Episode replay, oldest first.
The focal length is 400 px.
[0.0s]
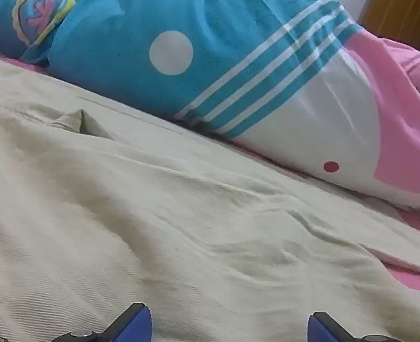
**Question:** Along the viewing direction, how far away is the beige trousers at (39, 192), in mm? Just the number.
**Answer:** 177

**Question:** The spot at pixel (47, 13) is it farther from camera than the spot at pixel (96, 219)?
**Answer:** Yes.

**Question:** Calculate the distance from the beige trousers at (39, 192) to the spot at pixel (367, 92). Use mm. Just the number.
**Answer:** 455

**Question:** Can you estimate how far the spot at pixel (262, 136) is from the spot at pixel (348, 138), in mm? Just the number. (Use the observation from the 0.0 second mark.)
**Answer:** 119

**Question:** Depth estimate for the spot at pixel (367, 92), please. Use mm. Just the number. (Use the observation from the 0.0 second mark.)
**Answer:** 509

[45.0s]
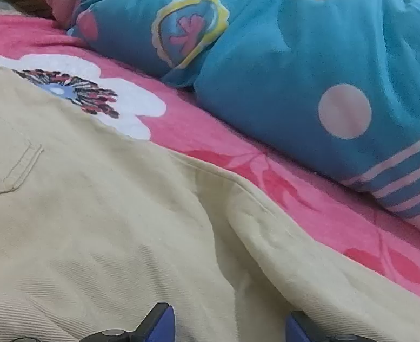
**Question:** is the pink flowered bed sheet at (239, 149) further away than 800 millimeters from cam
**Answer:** No.

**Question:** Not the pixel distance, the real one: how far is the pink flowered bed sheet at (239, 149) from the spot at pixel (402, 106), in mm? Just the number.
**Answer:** 184

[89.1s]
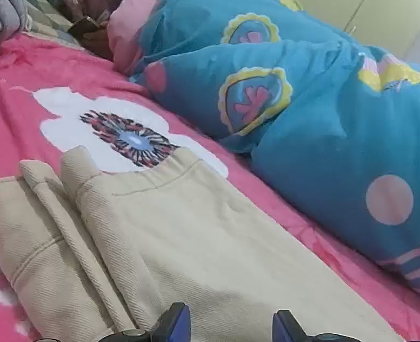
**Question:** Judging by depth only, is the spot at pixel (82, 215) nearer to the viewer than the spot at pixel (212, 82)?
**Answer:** Yes.

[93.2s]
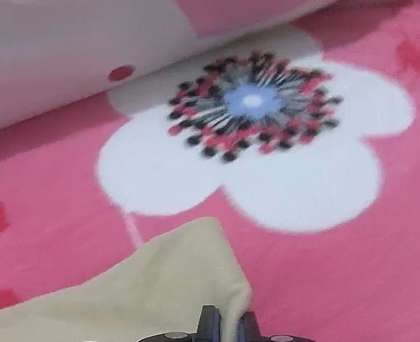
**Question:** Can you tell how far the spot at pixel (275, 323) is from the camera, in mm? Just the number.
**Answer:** 190

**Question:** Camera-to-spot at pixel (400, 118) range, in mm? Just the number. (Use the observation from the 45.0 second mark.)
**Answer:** 387

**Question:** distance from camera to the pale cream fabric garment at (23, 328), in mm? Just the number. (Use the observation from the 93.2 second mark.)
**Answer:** 187

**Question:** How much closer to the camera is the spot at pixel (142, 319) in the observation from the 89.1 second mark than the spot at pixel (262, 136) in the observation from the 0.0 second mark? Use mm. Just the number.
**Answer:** 411

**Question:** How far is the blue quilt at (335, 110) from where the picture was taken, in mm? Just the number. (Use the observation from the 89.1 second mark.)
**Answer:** 527

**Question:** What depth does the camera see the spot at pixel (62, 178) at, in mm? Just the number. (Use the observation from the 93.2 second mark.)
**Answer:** 290

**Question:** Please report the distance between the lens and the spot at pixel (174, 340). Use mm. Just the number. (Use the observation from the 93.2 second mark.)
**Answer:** 101

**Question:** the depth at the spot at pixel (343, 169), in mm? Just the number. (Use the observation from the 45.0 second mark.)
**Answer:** 436

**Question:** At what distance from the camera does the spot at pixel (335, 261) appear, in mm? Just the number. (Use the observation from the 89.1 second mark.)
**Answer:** 432

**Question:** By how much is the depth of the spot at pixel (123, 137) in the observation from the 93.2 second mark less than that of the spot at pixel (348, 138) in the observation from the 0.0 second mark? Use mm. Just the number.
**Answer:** 220

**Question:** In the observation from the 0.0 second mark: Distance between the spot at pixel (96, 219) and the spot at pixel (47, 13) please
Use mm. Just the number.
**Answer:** 505

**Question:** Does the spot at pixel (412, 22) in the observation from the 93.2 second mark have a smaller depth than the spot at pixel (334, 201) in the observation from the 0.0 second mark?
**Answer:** Yes.

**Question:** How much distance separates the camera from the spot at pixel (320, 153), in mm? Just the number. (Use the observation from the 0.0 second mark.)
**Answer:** 543

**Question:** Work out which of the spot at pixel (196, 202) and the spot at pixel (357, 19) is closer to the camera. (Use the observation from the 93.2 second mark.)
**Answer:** spot at pixel (196, 202)

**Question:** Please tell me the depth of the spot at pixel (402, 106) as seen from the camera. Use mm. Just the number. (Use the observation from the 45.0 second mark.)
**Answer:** 386

